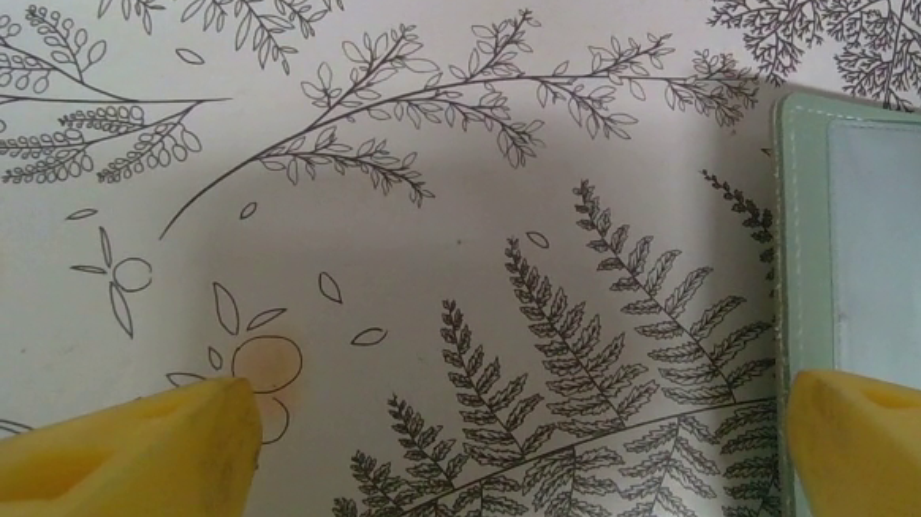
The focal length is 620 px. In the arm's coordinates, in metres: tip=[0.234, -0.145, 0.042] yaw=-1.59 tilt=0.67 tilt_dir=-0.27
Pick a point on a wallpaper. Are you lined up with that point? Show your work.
Wallpaper: pixel (391, 87)
Spot straight below the gripper: (493, 378)
Offset right in the image ≈ -0.021 m
Offset up in the image ≈ 0.060 m
Image right, in the arm's axes = (cos(yaw), sin(yaw)) = (cos(-1.59), sin(-1.59)) = (-0.019, -1.000)
Image up, in the arm's axes = (-sin(yaw), cos(yaw)) = (1.000, -0.019)
Move = offset right × image right + offset up × image up = -0.021 × (-0.019, -1.000) + 0.060 × (1.000, -0.019) = (0.060, 0.020) m
Target = tip + move = (0.234, -0.145) + (0.060, 0.020) = (0.294, -0.125) m
Length of the move = √(0.060² + 0.020²) = 0.063 m
Lined up (within 0.02 m)? 0.063 ≥ 0.02, so no
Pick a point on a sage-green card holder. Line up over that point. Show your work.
Sage-green card holder: pixel (894, 200)
Spot straight below the gripper: (493, 378)
Offset right in the image ≈ 0.087 m
Offset up in the image ≈ 0.035 m
Image right, in the arm's axes = (cos(yaw), sin(yaw)) = (cos(-1.59), sin(-1.59)) = (-0.019, -1.000)
Image up, in the arm's axes = (-sin(yaw), cos(yaw)) = (1.000, -0.019)
Move = offset right × image right + offset up × image up = 0.087 × (-0.019, -1.000) + 0.035 × (1.000, -0.019) = (0.033, -0.088) m
Target = tip + move = (0.234, -0.145) + (0.033, -0.088) = (0.267, -0.233) m
Length of the move = √(0.033² + (-0.088)²) = 0.094 m
Lined up before moving (within 0.02 m)? 0.094 ≥ 0.02, so no
